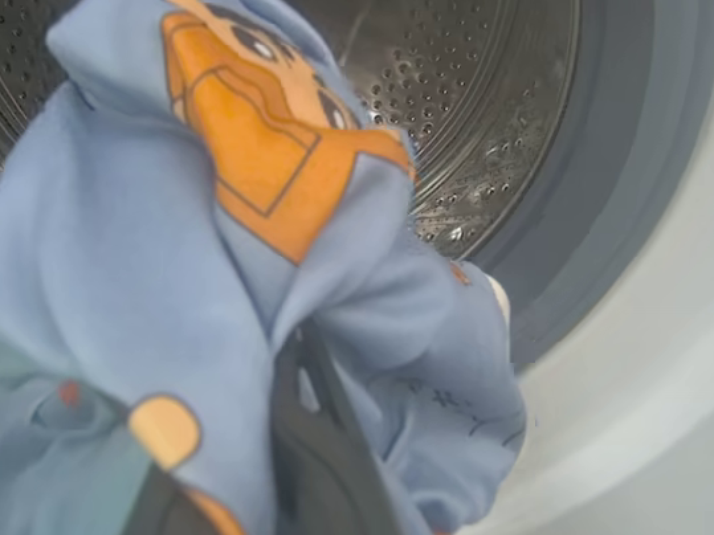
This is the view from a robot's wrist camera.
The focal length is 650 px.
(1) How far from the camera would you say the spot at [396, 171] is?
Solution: Approximately 10.0 cm.
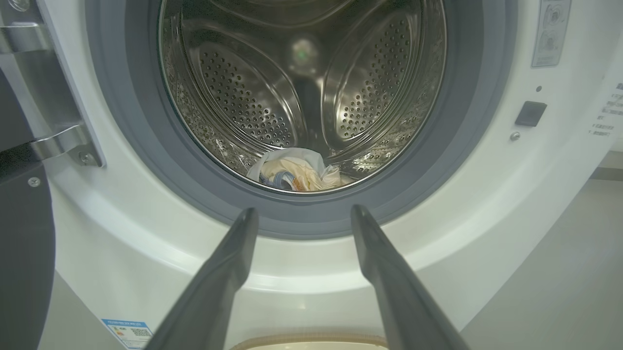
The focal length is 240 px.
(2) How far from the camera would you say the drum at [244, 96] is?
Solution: Approximately 53.2 cm.
